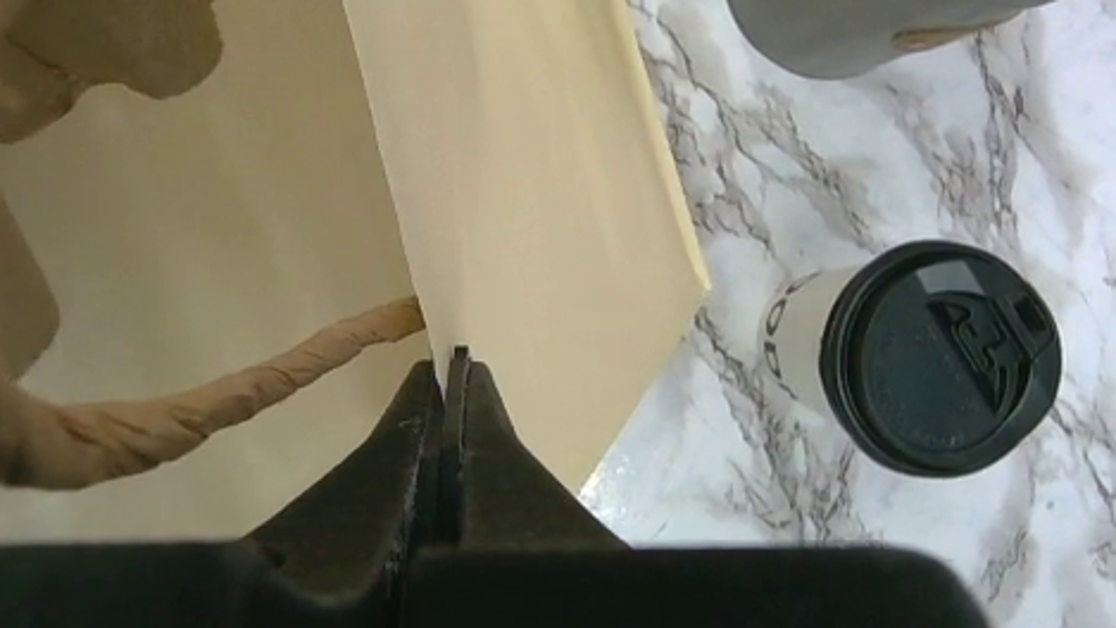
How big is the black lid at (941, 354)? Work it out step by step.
Physical size ≈ 8.5 cm
Edge pixels: (857, 439), (1020, 276)
Size in the image = √((1020 − 857)² + (439 − 276)²) = 231 px
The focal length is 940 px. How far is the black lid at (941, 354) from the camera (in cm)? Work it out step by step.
Depth = focal length × physical size ÷ size in the image = 940 × 8.5 ÷ 231 = 34.6 cm
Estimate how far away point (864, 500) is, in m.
0.465
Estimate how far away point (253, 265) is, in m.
0.257
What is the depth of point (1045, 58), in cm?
47.5
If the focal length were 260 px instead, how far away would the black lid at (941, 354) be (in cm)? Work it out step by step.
Depth = focal length × physical size ÷ size in the image = 260 × 8.5 ÷ 231 = 9.6 cm
